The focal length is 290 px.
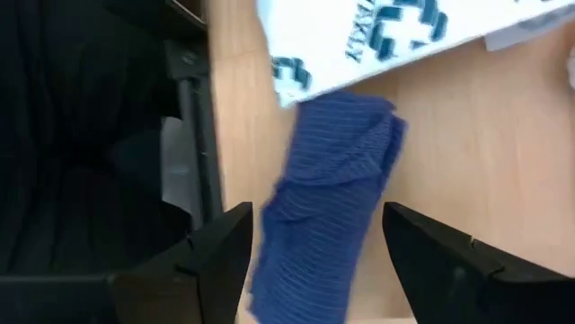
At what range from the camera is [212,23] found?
0.492 ft

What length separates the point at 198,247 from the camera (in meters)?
0.07

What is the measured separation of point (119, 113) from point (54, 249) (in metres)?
0.20

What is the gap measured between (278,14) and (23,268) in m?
0.41

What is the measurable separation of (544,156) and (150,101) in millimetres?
444

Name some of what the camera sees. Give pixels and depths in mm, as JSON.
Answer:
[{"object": "black frame rail", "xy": [194, 126], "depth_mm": 155}, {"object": "dark blue strip", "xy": [328, 207], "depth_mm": 107}]

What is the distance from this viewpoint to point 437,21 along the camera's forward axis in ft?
0.30

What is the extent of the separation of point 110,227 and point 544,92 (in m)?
0.45

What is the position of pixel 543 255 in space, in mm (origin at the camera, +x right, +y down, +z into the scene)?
(113, 40, 127)

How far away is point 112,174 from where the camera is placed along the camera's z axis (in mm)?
436

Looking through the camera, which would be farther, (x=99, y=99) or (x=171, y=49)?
(x=99, y=99)

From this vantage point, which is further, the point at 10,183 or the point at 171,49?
the point at 10,183

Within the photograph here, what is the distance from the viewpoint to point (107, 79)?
1.247ft

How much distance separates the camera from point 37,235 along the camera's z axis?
34.0cm

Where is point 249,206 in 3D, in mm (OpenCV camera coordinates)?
(-14, 15, 100)

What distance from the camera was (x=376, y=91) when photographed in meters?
0.14

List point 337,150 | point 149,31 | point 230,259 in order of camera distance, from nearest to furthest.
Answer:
point 230,259
point 337,150
point 149,31

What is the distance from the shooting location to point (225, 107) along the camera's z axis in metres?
0.15
